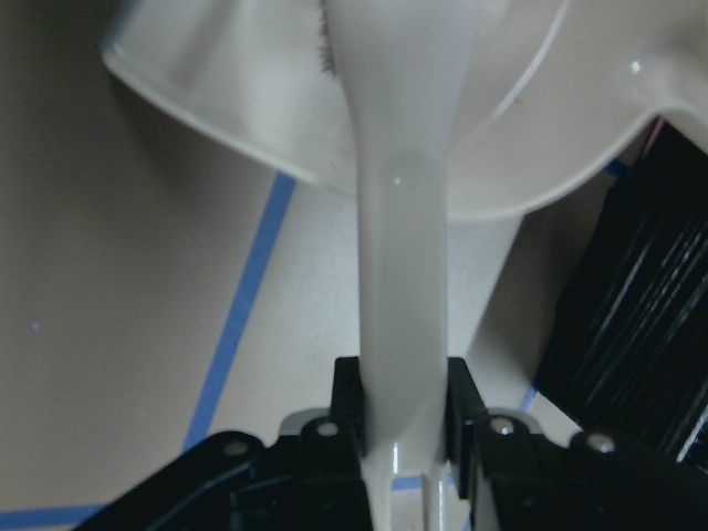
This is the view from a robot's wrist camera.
<question>What depth would a depth sensor at the camera report for pixel 29,86, in cm? Number only.</question>
<answer>16.7</answer>
<question>For this image, determine the depth of pixel 216,82. [cm] Number only.</question>
<answer>19.6</answer>
<question>Estimate the distance that separates pixel 188,175 and pixel 149,261. [cm] Number only.</question>
<answer>3.8</answer>
